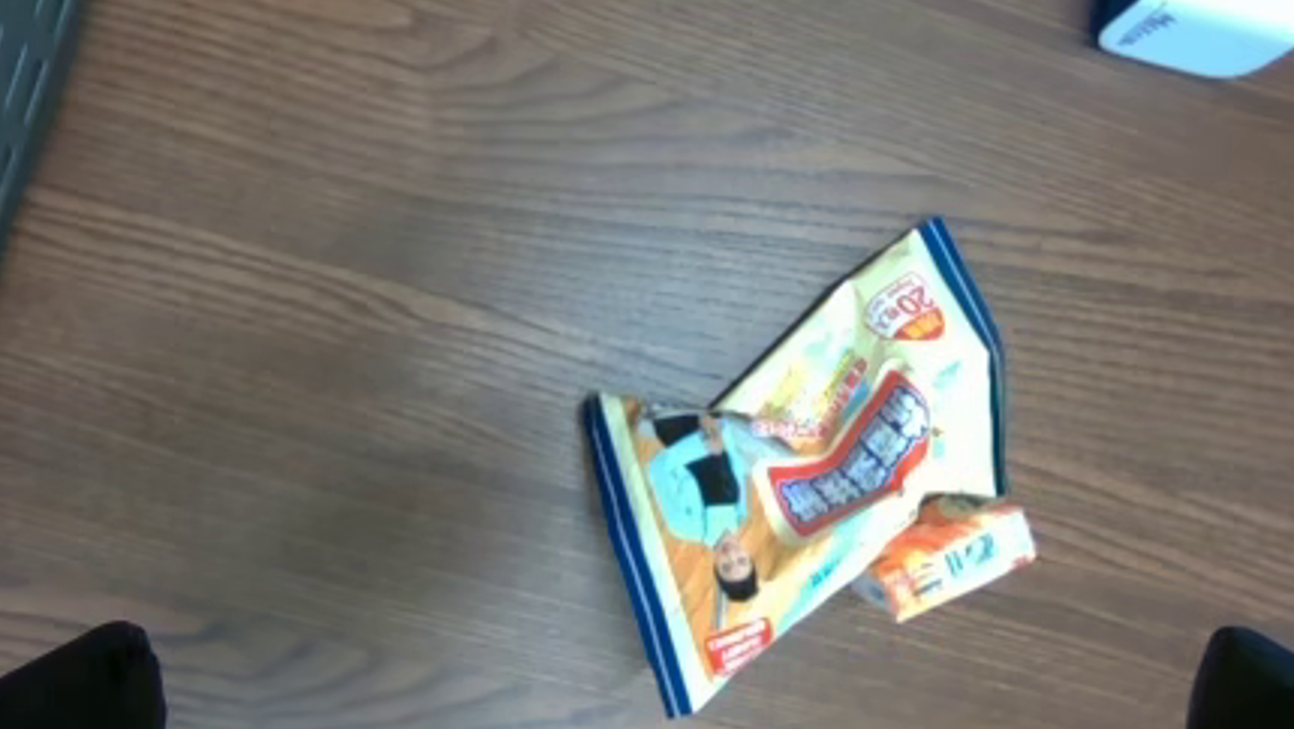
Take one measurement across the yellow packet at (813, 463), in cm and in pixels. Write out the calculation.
True span ≈ 19.6 cm
Endpoints: (624, 565), (1001, 364)
Span in the image = √((1001 - 624)² + (565 - 364)²) = 427 px
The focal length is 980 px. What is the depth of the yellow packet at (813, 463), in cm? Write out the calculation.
Depth = focal length × true span / span in the image = 980 × 19.6 / 427 = 45.0 cm
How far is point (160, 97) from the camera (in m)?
0.427
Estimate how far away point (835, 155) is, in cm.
47.9
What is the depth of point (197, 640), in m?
0.422
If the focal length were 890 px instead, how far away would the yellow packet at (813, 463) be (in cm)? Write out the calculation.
Depth = focal length × true span / span in the image = 890 × 19.6 / 427 = 40.9 cm
